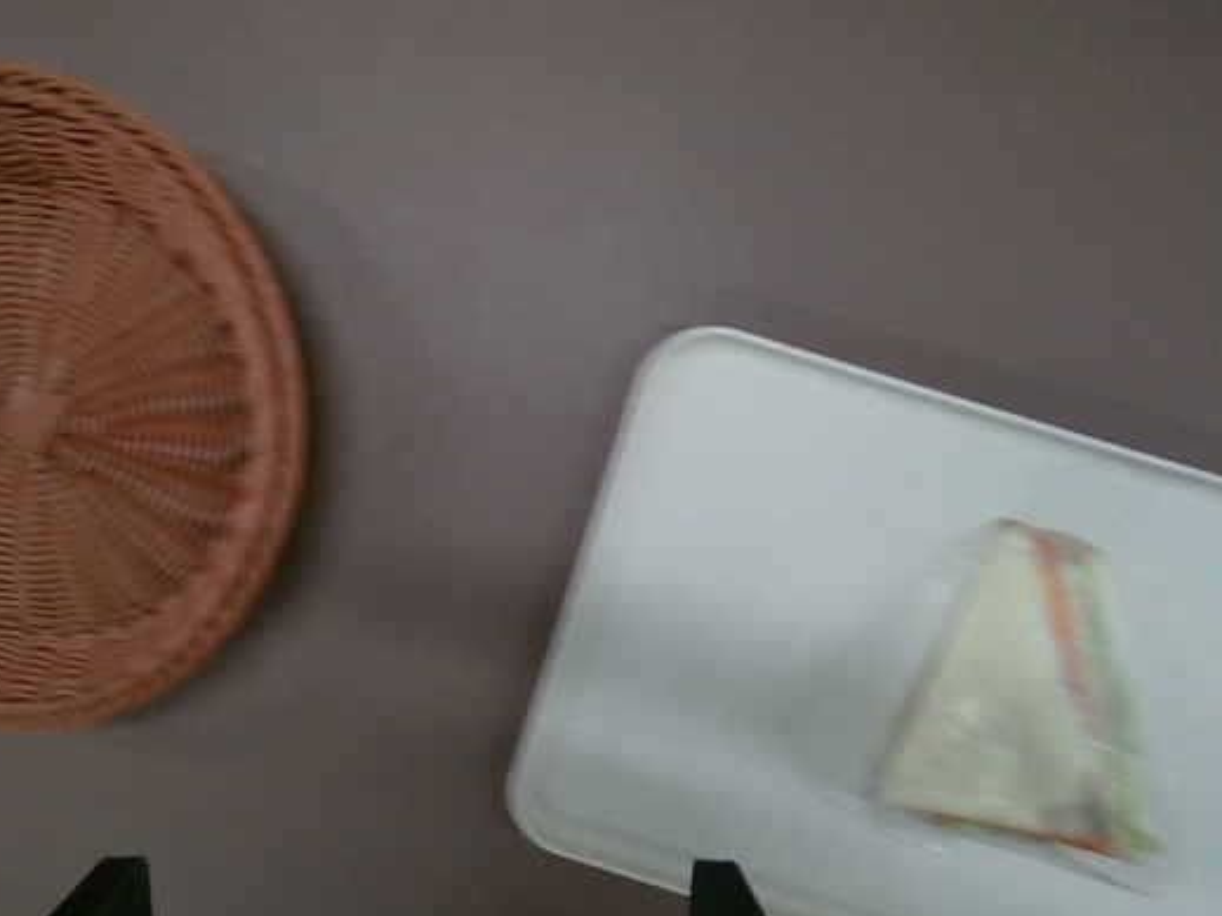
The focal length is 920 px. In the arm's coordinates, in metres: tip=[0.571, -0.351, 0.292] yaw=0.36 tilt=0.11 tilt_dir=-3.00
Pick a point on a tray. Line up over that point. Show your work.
Tray: at (749, 592)
Where the gripper would land: (533, 601)
Offset right in the picture ~ 0.103 m
Offset up in the picture ~ 0.005 m
Picture right, in the arm's axes = (cos(yaw), sin(yaw)) = (cos(0.36), sin(0.36)) = (0.936, 0.352)
Picture up, in the arm's axes = (-sin(yaw), cos(yaw)) = (-0.352, 0.936)
Move = offset right * picture right + offset up * picture up = 0.103 * (0.936, 0.352) + 0.005 * (-0.352, 0.936) = (0.095, 0.041) m
Goal = tip + move = (0.571, -0.351) + (0.095, 0.041) = (0.666, -0.310) m
Distance to move = sqrt(0.095**2 + 0.041**2) = 0.103 m
Already lined up (within 0.02 m)? 0.103 >= 0.02, so no
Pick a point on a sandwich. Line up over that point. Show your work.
Sandwich: at (1020, 693)
Where the gripper would land: (533, 601)
Offset right in the picture ~ 0.230 m
Offset up in the picture ~ -0.043 m
Picture right, in the arm's axes = (cos(yaw), sin(yaw)) = (cos(0.36), sin(0.36)) = (0.936, 0.352)
Picture up, in the arm's axes = (-sin(yaw), cos(yaw)) = (-0.352, 0.936)
Move = offset right * picture right + offset up * picture up = 0.230 * (0.936, 0.352) + (-0.043) * (-0.352, 0.936) = (0.230, 0.041) m
Goal = tip + move = (0.571, -0.351) + (0.230, 0.041) = (0.801, -0.310) m
Distance to move = sqrt(0.230**2 + 0.041**2) = 0.234 m
Already lined up (within 0.02 m)? 0.234 >= 0.02, so no
